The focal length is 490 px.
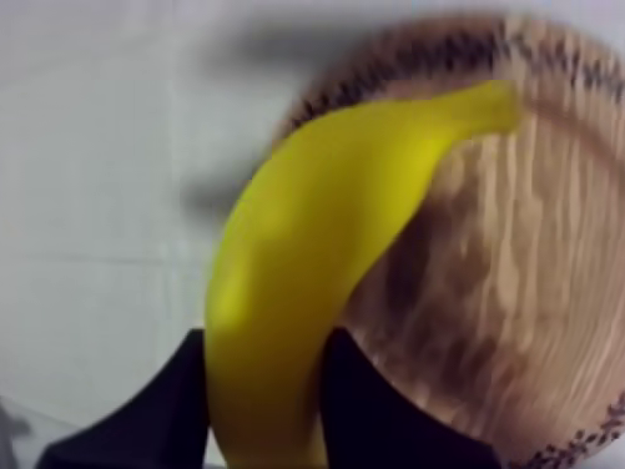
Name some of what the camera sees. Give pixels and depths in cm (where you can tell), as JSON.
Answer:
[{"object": "banana", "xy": [314, 250]}, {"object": "round wooden board", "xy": [533, 299], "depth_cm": 27.9}]

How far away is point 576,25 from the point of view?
0.241 meters

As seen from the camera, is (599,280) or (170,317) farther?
(170,317)

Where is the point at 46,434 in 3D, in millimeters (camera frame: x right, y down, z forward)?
(-275, 210, 419)

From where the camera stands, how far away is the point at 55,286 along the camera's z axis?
0.378m

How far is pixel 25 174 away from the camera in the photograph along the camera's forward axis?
366 mm

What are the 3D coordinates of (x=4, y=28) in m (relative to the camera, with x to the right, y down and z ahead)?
(-0.278, -0.190, 0.347)

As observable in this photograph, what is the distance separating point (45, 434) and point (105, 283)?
0.697 ft

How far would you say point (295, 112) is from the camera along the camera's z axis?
29.0cm

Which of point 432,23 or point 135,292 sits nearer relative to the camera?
point 432,23

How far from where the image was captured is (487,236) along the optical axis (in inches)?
11.03

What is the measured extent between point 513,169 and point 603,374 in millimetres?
150

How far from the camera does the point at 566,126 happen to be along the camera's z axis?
251 millimetres

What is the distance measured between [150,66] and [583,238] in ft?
1.020

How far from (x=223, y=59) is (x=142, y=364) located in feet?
0.803

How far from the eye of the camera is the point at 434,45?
26.0cm

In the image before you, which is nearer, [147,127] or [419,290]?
[419,290]

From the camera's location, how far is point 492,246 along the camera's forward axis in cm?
28.0
